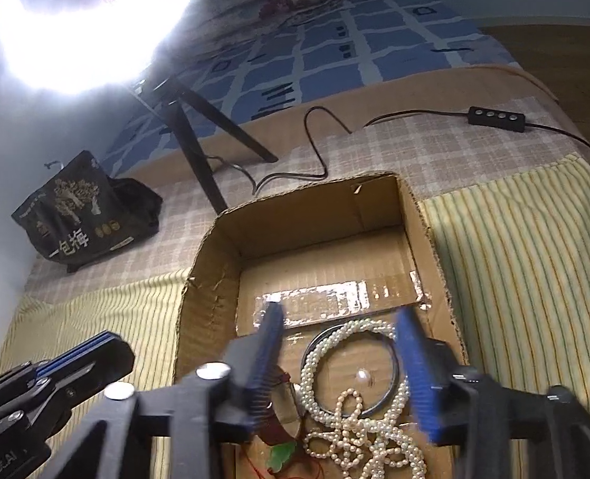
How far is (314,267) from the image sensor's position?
0.27 meters

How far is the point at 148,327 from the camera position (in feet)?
1.03

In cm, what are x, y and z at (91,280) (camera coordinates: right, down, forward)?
(-30.8, 6.3, 41.5)

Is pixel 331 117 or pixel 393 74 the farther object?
pixel 393 74

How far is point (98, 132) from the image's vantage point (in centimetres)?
78.3

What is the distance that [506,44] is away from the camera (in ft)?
3.23

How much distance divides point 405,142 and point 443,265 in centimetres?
16.4

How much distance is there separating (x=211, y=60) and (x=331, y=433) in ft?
3.43

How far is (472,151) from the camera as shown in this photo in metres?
0.29

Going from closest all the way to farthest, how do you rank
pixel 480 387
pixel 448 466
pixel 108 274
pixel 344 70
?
pixel 480 387 < pixel 448 466 < pixel 108 274 < pixel 344 70

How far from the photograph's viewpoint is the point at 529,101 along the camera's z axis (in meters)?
0.29

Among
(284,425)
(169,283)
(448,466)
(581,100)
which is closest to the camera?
(448,466)

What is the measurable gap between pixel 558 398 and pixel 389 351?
153 mm

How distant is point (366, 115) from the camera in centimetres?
39.1

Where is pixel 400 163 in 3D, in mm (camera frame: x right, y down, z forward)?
(109, -78, 317)

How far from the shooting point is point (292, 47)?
2.373 feet

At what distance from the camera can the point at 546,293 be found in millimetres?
181

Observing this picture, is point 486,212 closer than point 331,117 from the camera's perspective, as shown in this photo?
Yes

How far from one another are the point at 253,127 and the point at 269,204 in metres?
0.26

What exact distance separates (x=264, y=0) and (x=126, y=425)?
3.502ft

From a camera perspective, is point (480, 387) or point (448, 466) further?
point (448, 466)

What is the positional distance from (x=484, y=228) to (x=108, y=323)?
0.42m

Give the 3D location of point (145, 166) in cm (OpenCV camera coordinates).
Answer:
(-28.7, -13.3, 55.8)
